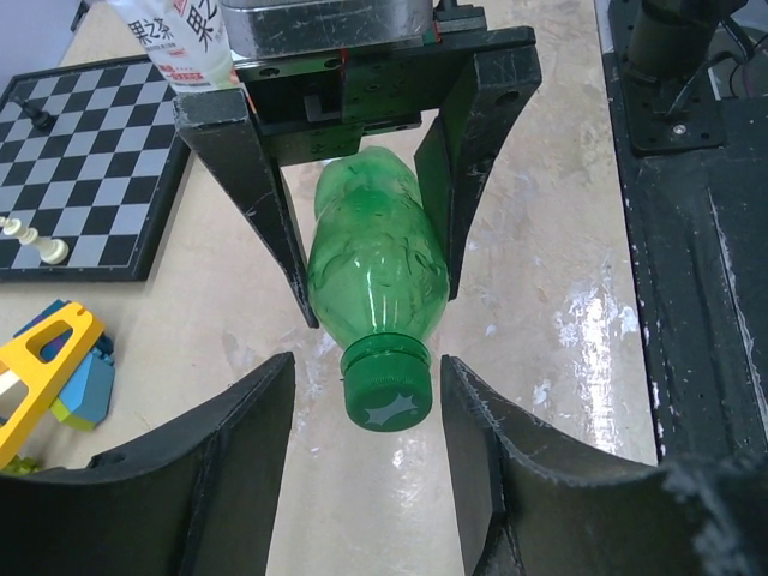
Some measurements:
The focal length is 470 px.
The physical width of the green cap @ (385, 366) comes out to 2.8 cm.
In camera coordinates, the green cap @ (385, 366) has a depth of 15.1 cm.
